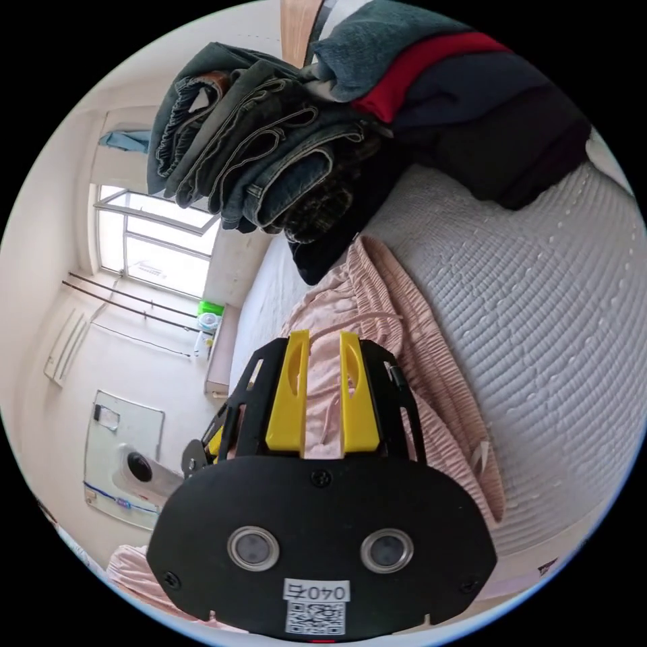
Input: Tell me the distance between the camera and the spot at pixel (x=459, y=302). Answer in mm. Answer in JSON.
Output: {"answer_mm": 139}
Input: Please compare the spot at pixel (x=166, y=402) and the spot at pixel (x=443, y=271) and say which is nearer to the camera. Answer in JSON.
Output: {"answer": "spot at pixel (x=443, y=271)"}
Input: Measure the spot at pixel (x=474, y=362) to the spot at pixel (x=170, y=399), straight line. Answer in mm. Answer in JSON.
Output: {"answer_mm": 2256}
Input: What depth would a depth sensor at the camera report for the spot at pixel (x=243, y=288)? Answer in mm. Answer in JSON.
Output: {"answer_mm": 2154}
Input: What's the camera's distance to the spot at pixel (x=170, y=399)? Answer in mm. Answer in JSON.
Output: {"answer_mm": 1463}
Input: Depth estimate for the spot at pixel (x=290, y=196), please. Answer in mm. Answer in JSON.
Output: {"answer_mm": 212}
